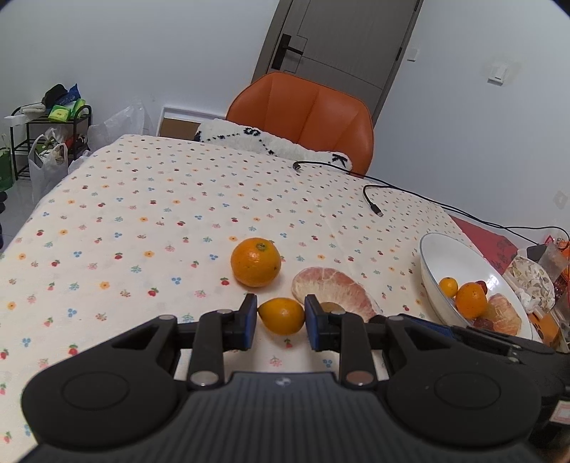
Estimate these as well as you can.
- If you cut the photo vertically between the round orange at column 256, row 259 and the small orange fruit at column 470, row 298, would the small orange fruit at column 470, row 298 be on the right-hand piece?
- Yes.
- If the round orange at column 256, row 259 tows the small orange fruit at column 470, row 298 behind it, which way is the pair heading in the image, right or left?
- Left.
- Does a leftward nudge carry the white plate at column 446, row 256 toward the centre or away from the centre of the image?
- Toward the centre.
